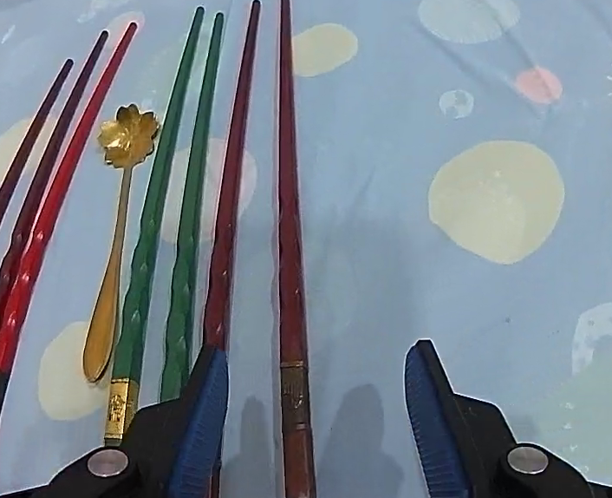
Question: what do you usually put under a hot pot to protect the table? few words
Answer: A trivet or heat-resistant mat

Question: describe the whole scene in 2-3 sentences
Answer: Several chopsticks in dark red, bright red and green are laid out on a light blue cloth with pale yellow and pink spots. A gold spoon with a flower-shaped bowl lies among them on the left. The right side of the cloth is mostly clear, and two black and blue gripper fingers show at the bottom.

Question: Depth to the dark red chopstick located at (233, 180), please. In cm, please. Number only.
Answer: 19.2

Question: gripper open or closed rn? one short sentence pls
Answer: The gripper is open.

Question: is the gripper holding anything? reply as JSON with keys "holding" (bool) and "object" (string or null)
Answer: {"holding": false, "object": null}

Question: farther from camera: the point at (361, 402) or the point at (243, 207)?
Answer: point at (243, 207)

